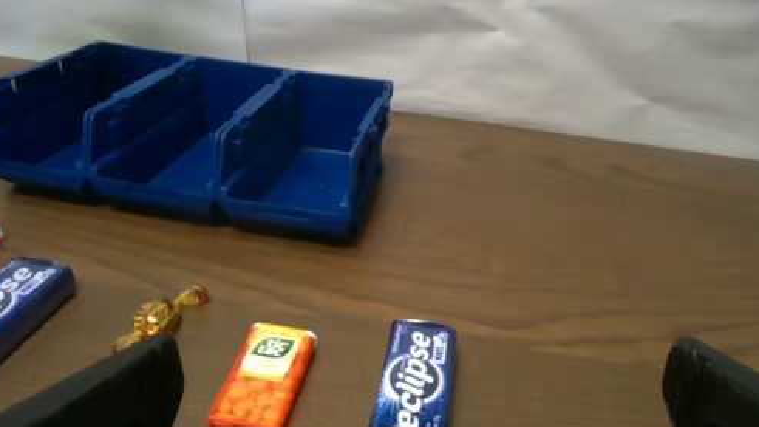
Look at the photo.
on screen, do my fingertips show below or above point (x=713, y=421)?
above

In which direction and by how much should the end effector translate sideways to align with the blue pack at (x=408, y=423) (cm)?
left 1.1

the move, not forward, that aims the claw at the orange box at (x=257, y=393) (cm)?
left 9.0, down 14.5

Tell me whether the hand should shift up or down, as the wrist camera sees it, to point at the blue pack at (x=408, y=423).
down

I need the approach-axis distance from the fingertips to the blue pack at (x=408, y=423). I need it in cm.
8.4

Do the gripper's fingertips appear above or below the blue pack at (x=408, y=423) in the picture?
above

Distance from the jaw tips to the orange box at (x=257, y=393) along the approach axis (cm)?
10.2

